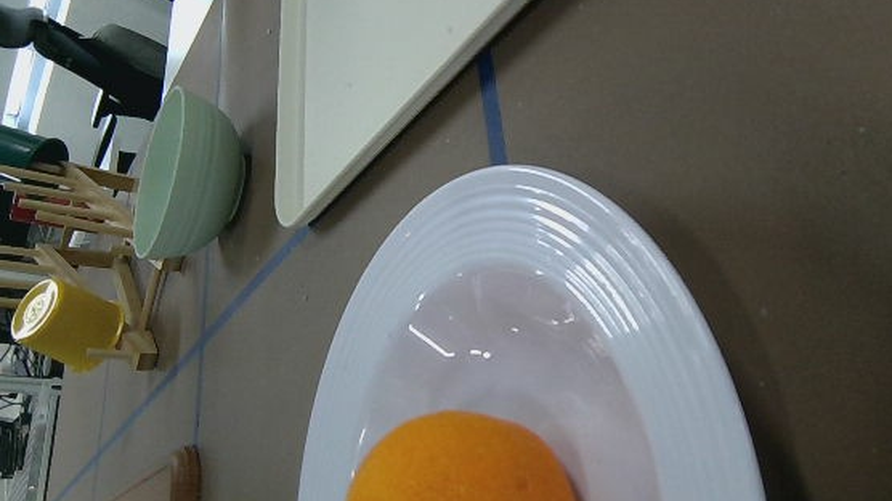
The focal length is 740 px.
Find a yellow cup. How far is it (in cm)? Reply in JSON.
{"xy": [61, 321], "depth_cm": 68.8}
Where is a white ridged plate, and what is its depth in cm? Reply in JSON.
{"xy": [518, 299], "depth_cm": 23.1}
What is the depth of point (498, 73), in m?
0.307
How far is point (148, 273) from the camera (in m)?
0.809
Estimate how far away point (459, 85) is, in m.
0.331
